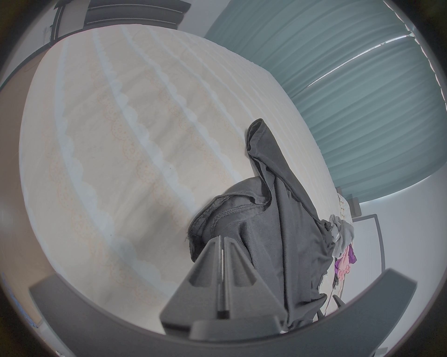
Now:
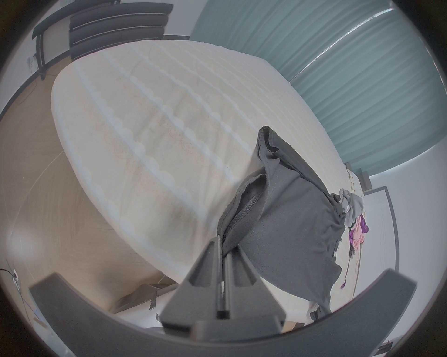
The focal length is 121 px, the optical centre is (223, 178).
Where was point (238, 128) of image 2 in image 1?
[209, 120]
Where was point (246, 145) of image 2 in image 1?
[214, 143]
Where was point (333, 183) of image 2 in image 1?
[324, 208]
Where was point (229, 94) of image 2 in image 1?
[211, 83]
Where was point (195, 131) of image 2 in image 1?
[139, 112]
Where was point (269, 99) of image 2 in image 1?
[263, 102]
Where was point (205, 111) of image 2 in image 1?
[166, 92]
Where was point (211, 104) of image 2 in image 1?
[179, 87]
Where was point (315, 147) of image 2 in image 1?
[309, 165]
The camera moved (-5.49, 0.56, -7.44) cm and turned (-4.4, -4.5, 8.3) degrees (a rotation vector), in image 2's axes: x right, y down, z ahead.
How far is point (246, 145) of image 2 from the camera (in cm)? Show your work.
Match in image 1: (214, 143)
Lens distortion: small
Corrected for the turn = (214, 143) rotated by (4.4, 4.5, -8.3) degrees = (218, 134)
Parallax in x = 218 - 246 = -28 px
Pixels from centre = 218 - 223 = -5 px
Depth = (focal length * move right - pixels from centre * move ahead) / parallax = (121 * (-5.49) - (-5) * (-7.44)) / (-28) = (-664.29 - 37.2) / (-28) = -701.49 / (-28) = 25.1 cm
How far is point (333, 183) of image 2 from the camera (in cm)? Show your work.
Match in image 1: (324, 208)
Lens distortion: too large to triangulate
Depth ~ 50.6 cm
